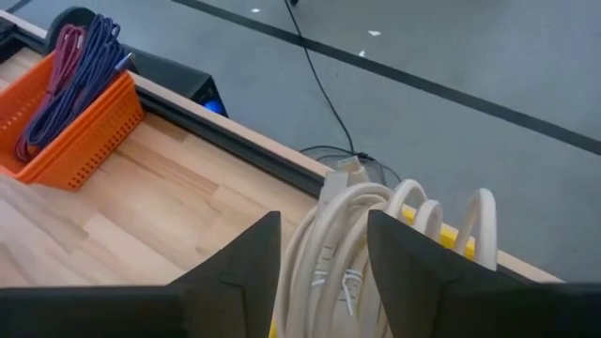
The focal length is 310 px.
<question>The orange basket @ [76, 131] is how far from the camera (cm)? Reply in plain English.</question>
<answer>The camera sees the orange basket @ [76, 131] at a depth of 31.2 centimetres.</answer>
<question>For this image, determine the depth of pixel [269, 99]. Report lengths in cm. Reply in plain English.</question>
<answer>Pixel [269, 99] is at a depth of 150.1 centimetres.</answer>
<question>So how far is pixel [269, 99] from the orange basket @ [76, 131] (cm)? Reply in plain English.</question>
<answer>The estimated distance from the orange basket @ [76, 131] to pixel [269, 99] is 123.3 centimetres.</answer>
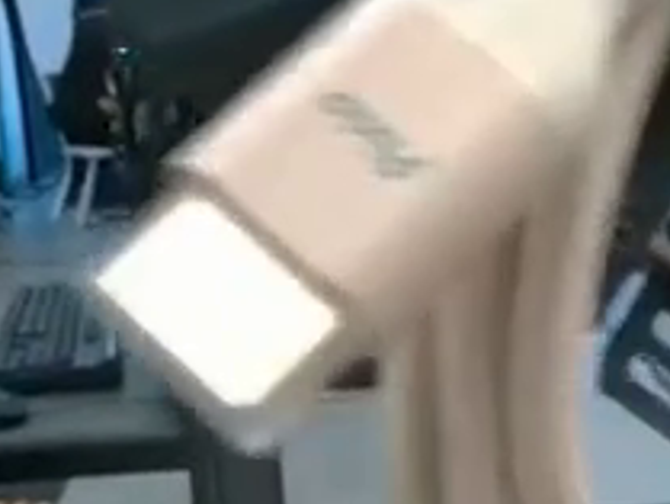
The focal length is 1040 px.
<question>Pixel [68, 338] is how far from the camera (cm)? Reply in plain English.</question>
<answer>The camera sees pixel [68, 338] at a depth of 128.6 centimetres.</answer>
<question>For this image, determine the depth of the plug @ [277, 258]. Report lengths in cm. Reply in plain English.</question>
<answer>The plug @ [277, 258] is at a depth of 7.4 centimetres.</answer>
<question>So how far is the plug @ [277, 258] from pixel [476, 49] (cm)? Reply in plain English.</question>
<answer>The estimated distance from pixel [476, 49] to the plug @ [277, 258] is 2.4 centimetres.</answer>
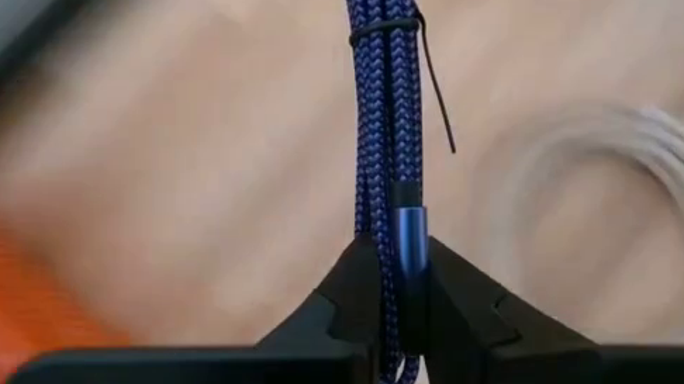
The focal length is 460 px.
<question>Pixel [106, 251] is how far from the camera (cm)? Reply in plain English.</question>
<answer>The camera sees pixel [106, 251] at a depth of 21.8 centimetres.</answer>
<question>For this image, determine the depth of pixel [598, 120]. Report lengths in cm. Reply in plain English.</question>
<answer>Pixel [598, 120] is at a depth of 21.9 centimetres.</answer>
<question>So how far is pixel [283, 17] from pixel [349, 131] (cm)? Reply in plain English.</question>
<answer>The estimated distance from pixel [349, 131] to pixel [283, 17] is 6.8 centimetres.</answer>
